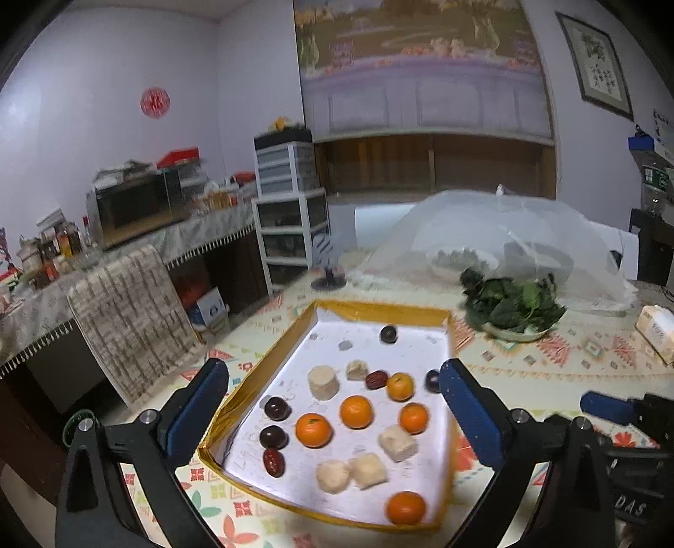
Operator: Find the depth of the tray at (261, 375). I need it in cm. Number only.
Robot: 30.4
Operator: What's the distance from my viewpoint to the surface at (234, 269), in cm? Number only.
Robot: 175.3
Operator: How much further from the lens than the surface at (413, 355) is the surface at (284, 294), in cm? Number only.
Robot: 22.6
Operator: Which one is farther, camera-wise: the surface at (166, 305) or the surface at (361, 236)?
Robot: surface at (361, 236)
Operator: Say the depth of the surface at (159, 238). I need it in cm. Number only.
Robot: 99.9
